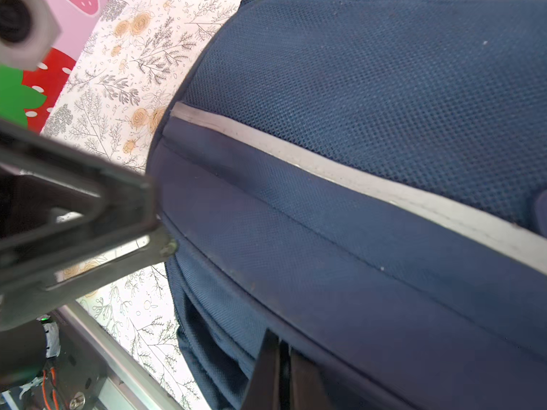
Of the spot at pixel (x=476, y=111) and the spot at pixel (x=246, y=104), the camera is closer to the spot at pixel (x=476, y=111).
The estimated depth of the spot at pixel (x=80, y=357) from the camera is 0.278 metres.
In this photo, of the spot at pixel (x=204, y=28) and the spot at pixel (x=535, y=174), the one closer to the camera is the spot at pixel (x=535, y=174).
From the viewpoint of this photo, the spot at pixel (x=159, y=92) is 0.337 metres away.
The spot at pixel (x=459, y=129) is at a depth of 0.080 metres.
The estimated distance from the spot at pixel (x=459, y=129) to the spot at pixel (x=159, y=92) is 0.357 metres.
